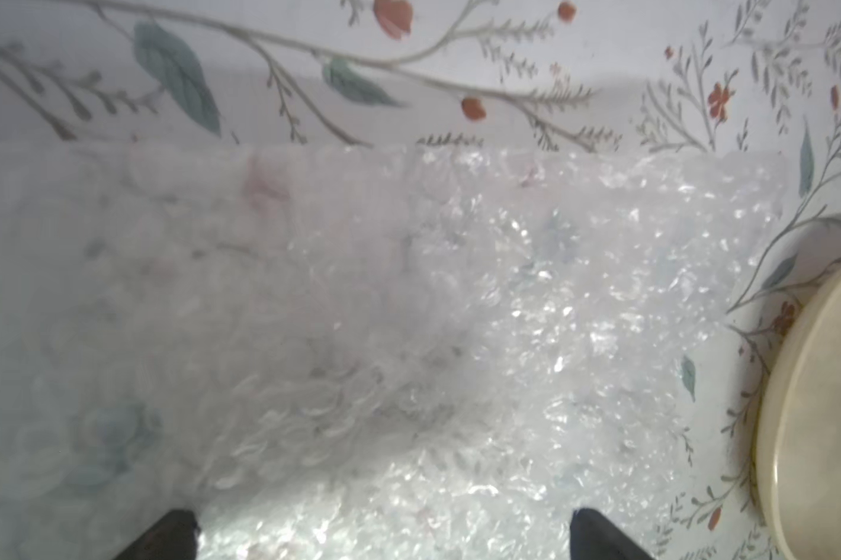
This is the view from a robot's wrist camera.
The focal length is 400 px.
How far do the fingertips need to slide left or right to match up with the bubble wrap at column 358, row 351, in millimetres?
Left 11 millimetres
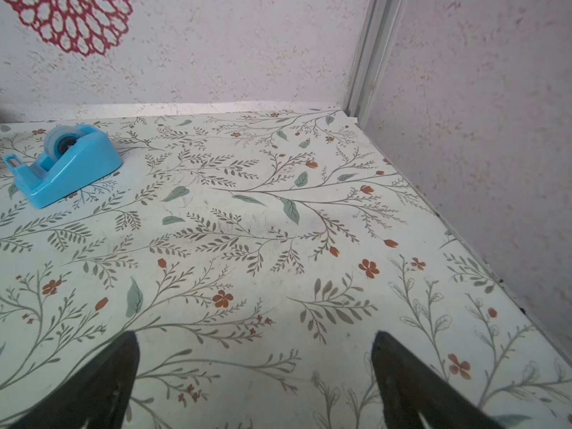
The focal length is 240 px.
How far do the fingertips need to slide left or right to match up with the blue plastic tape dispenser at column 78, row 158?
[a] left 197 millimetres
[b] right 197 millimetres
a
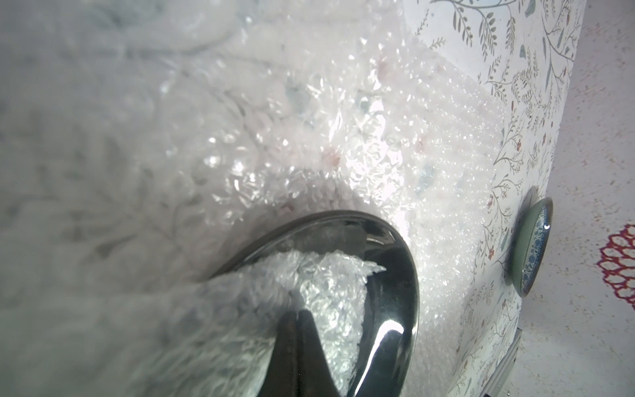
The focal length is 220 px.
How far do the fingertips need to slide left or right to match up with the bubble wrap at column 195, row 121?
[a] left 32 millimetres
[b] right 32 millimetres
a
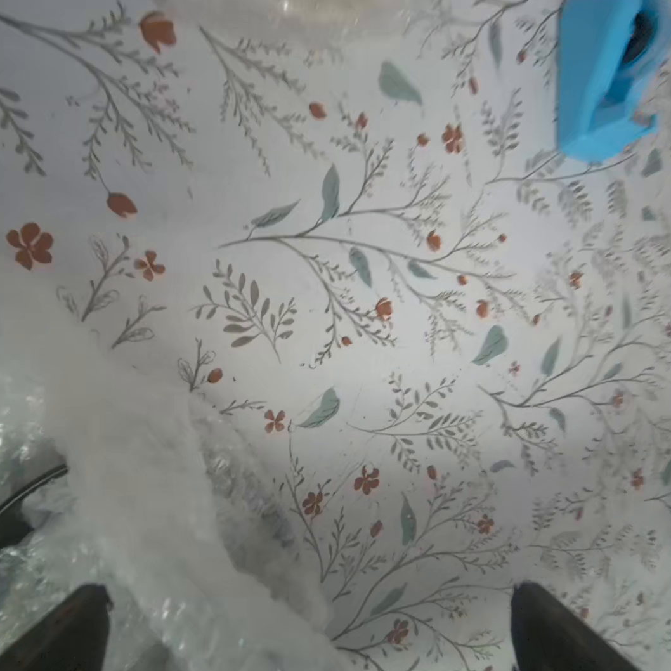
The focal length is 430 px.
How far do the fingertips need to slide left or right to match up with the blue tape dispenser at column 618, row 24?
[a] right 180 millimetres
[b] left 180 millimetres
a
